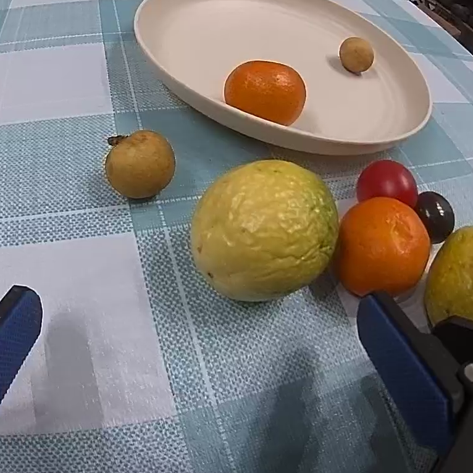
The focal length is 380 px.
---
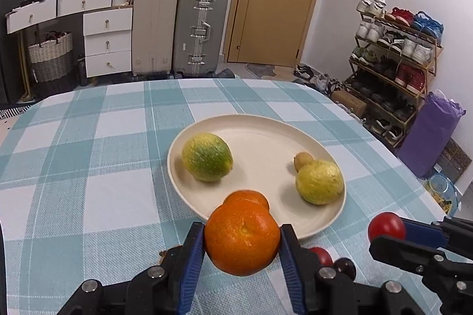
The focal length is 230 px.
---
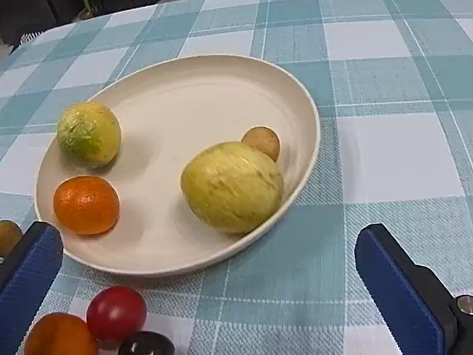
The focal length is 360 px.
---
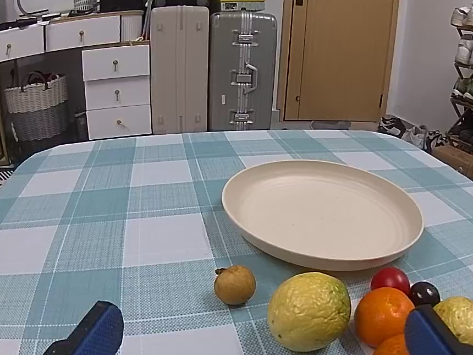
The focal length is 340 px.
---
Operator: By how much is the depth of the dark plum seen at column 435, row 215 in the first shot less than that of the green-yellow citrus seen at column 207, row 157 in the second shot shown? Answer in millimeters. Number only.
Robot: 75
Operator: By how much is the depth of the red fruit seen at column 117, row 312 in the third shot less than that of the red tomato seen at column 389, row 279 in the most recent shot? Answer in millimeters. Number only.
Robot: 111
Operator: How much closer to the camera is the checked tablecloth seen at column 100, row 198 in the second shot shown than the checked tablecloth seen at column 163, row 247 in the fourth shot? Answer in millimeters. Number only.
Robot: 107
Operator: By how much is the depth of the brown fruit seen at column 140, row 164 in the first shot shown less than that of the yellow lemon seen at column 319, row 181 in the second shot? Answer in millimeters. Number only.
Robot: 86
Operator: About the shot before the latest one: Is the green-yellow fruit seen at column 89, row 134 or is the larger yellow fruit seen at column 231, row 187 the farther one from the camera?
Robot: green-yellow fruit
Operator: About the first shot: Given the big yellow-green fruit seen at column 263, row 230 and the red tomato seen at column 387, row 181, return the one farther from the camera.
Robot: red tomato
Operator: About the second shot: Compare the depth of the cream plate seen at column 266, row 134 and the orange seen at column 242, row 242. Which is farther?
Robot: cream plate
